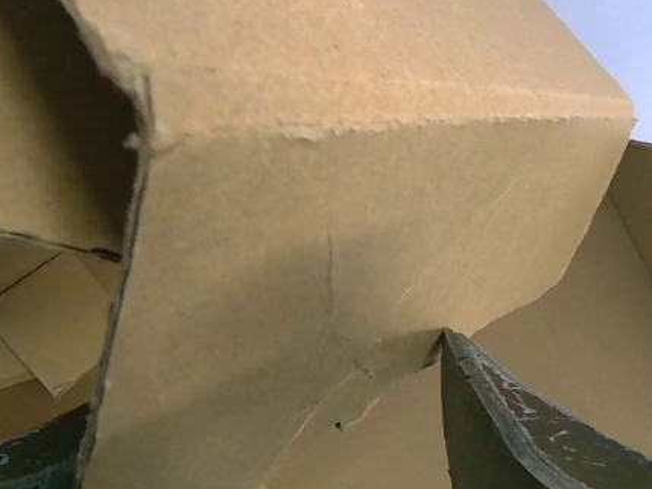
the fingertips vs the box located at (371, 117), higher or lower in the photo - lower
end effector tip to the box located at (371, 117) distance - 8.0 centimeters
